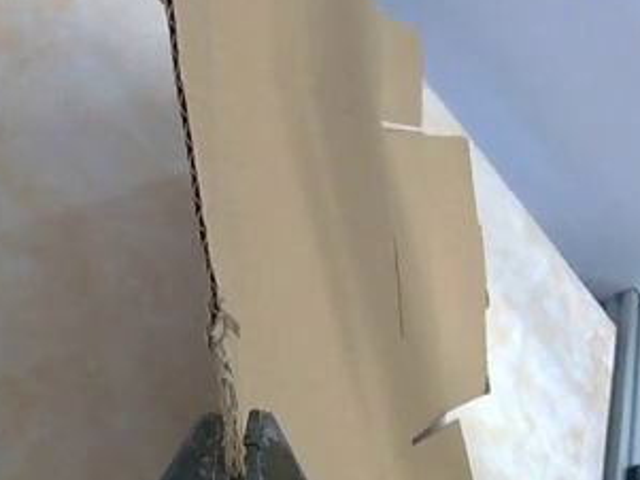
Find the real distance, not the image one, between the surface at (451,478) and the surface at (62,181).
Around 11.5 inches.

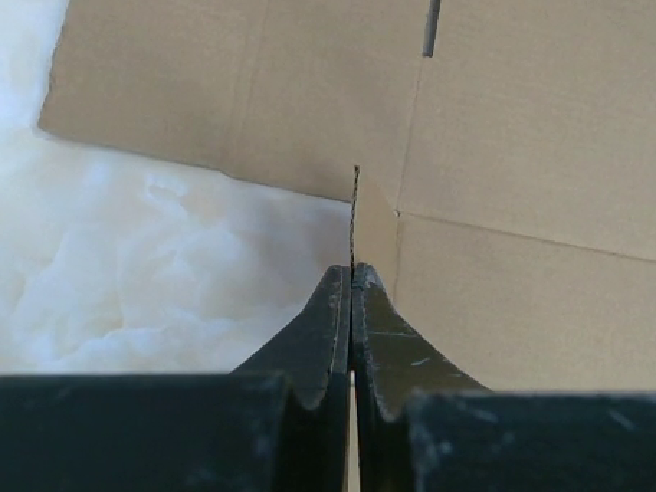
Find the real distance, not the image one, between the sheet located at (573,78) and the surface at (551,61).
Around 0.5 inches.

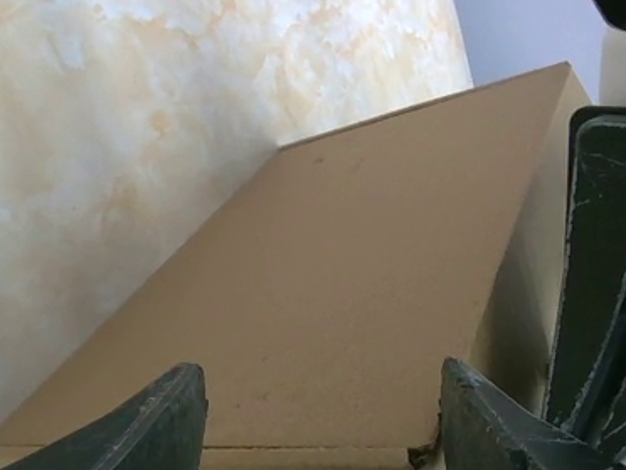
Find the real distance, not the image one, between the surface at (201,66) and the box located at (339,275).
Around 7.8 inches.

